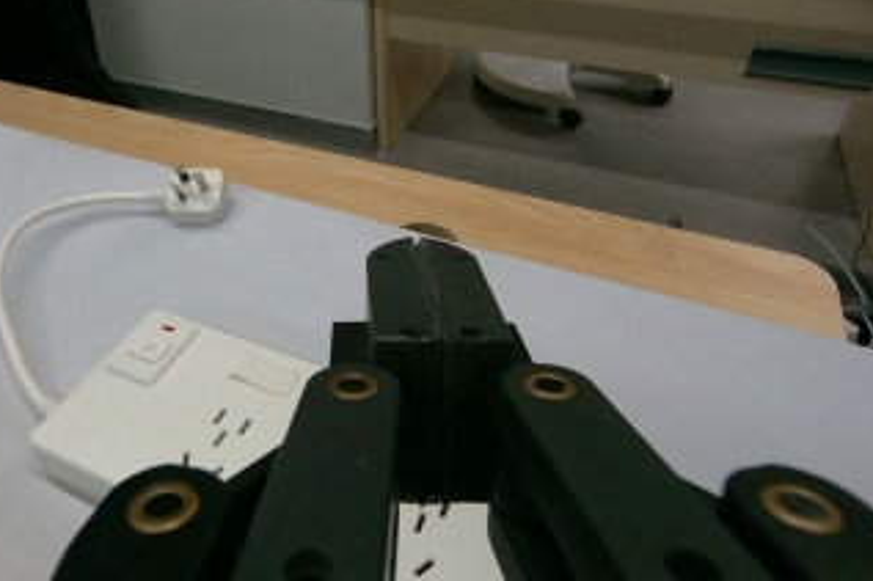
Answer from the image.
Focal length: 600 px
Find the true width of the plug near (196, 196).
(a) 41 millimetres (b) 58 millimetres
a
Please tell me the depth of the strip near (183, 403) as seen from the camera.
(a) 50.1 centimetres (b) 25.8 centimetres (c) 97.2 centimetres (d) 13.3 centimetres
b
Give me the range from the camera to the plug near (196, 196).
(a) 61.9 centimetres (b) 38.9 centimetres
b
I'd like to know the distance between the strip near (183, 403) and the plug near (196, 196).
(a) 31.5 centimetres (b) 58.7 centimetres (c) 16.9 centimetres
c
